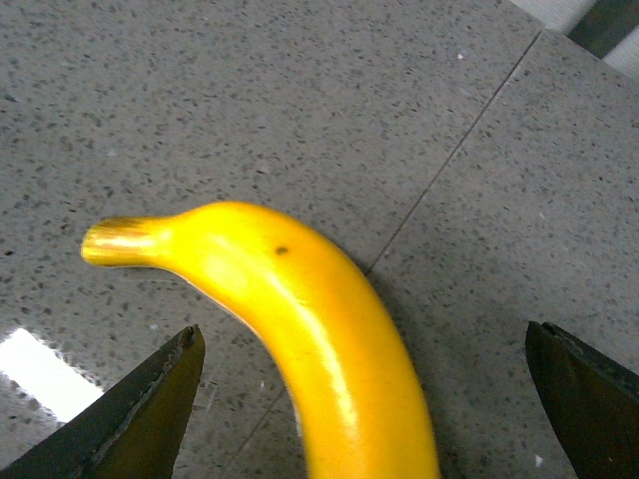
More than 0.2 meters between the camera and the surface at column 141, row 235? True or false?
False
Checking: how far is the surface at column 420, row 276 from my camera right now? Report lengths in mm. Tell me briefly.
The camera sees the surface at column 420, row 276 at a depth of 157 millimeters.
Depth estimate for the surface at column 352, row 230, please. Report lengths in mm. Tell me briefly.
Along the camera's viewing axis, the surface at column 352, row 230 is 160 millimeters out.
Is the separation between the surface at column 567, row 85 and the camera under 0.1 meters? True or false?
False
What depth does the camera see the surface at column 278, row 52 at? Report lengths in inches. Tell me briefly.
The surface at column 278, row 52 sits 7.2 inches from the camera.
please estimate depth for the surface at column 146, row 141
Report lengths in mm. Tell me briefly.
The camera is separated from the surface at column 146, row 141 by 163 millimeters.
